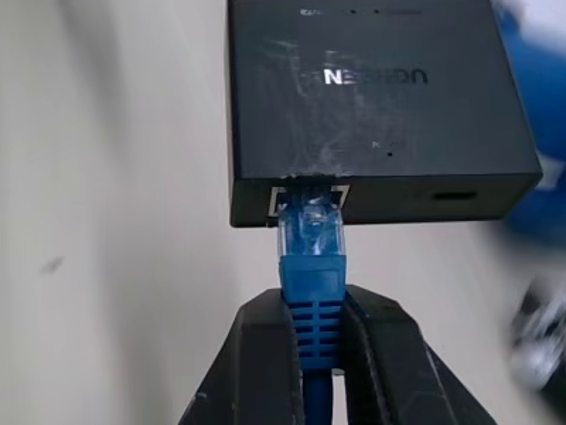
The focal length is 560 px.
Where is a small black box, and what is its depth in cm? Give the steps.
Pixel: (381, 98)
Endpoints: (229, 110), (520, 105)
Size in the image = sqrt((520 - 229)^2 + (110 - 105)^2) = 291 px
Real size ≈ 5.2 cm
Distance = focal length * real size / size in the image = 560 * 5.2 / 291 = 10.0 cm
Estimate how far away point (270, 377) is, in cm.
6.9
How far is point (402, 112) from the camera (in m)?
0.096
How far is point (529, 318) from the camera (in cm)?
34.7
